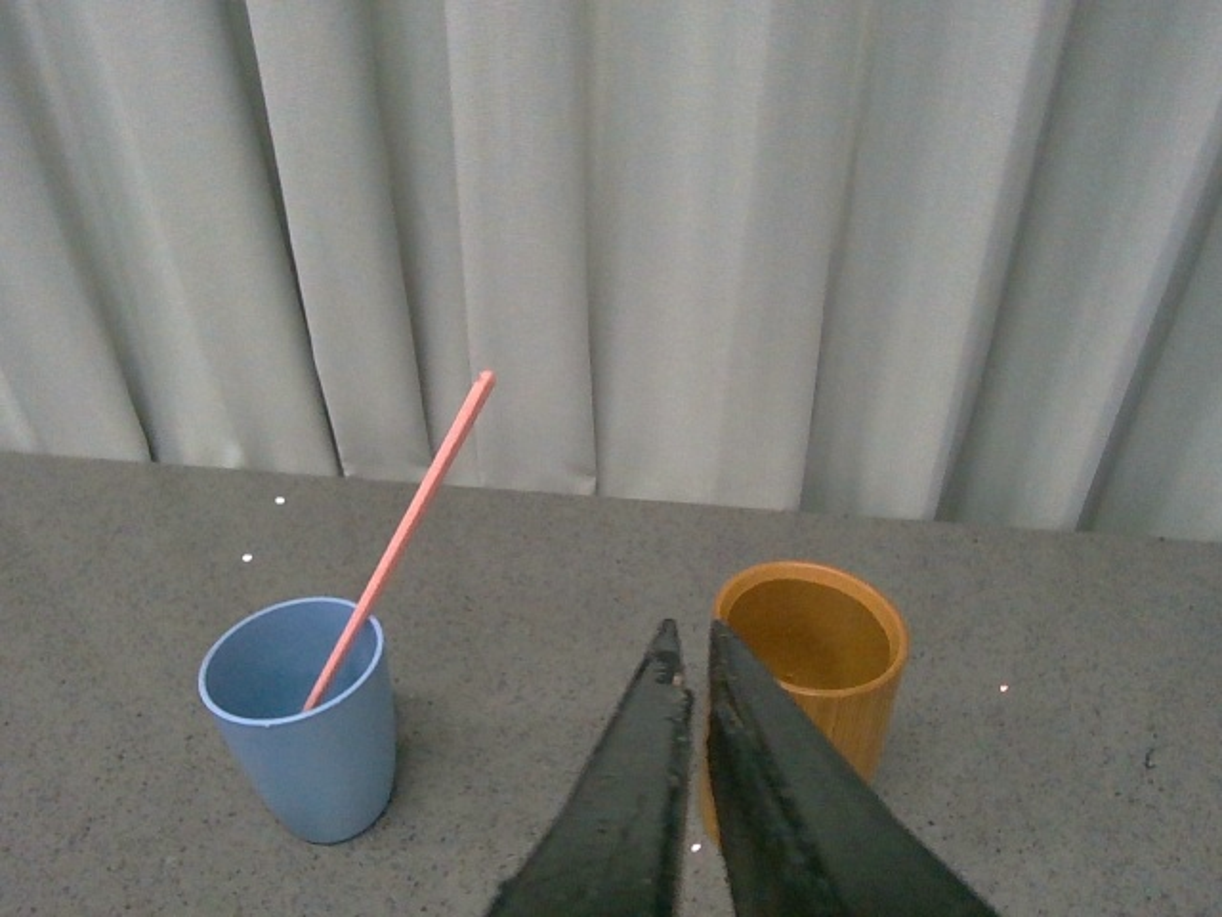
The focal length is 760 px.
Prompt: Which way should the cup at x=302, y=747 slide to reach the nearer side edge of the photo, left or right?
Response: Left.

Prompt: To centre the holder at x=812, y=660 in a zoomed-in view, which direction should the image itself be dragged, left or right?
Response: Left.

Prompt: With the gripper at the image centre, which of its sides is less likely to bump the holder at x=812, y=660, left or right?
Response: Left.

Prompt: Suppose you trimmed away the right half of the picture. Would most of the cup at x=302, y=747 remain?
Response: Yes.

